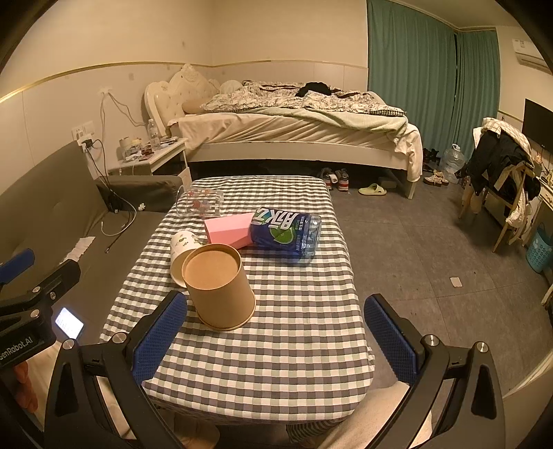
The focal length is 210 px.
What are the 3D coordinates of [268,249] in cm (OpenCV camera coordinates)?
(-1.4, 3.1, 37.9)

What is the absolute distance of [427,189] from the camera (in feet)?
5.551

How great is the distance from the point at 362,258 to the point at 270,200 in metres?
0.741

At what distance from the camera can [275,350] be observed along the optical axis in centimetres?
23.6

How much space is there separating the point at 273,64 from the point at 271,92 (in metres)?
0.820

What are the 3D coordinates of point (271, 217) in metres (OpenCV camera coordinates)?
(-0.008, -0.024, 0.347)

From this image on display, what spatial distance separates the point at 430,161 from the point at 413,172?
67.78 inches

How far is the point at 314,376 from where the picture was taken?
20.6 cm

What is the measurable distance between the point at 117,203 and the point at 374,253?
1.400 m

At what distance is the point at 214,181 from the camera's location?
0.604 meters

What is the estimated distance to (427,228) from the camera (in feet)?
4.053

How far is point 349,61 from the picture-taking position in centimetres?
199.9

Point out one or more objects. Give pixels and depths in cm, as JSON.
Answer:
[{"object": "checked table", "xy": [304, 331], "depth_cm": 25.5}, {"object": "brown cup", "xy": [218, 284], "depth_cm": 22.4}]

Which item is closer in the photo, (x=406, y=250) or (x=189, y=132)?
(x=406, y=250)

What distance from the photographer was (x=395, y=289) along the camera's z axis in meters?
0.877

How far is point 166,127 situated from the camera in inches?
54.52

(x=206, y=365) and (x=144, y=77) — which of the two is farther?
(x=144, y=77)

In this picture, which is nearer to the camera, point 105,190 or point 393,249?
point 105,190
